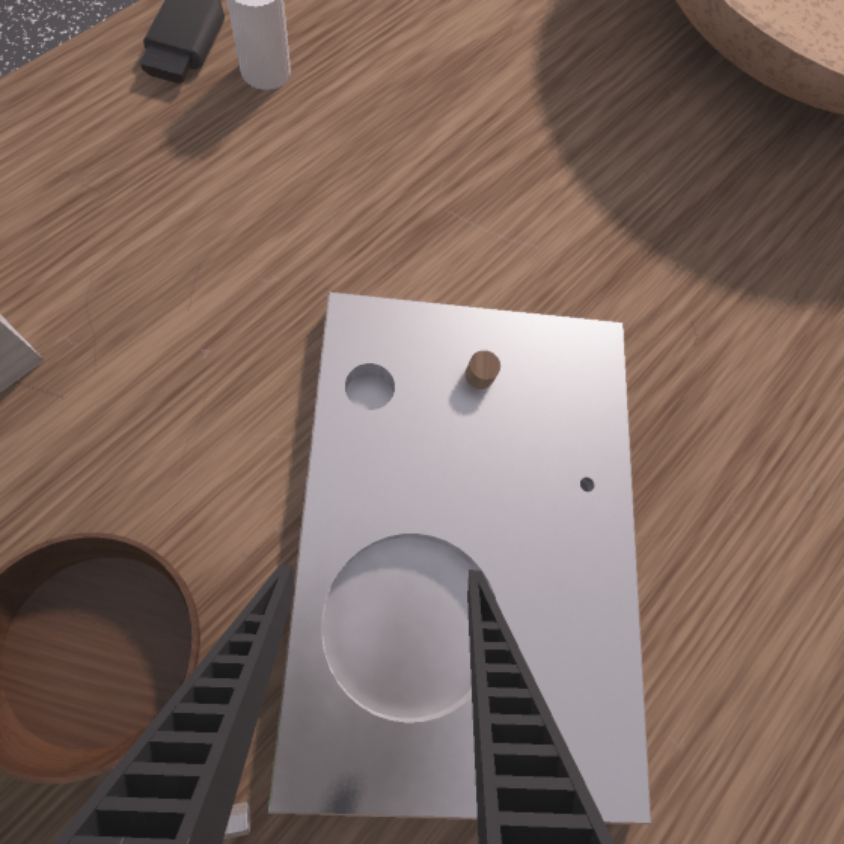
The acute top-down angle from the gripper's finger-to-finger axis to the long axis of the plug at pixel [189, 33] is 78 deg.
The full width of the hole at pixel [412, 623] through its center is 4 cm.
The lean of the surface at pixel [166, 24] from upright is 89 deg.
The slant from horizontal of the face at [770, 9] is 0 deg.
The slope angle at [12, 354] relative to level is 90 deg.
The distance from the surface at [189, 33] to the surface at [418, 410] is 15 cm.
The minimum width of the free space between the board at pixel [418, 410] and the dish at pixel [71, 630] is 2 cm.
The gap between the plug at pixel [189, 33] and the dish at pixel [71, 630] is 15 cm.
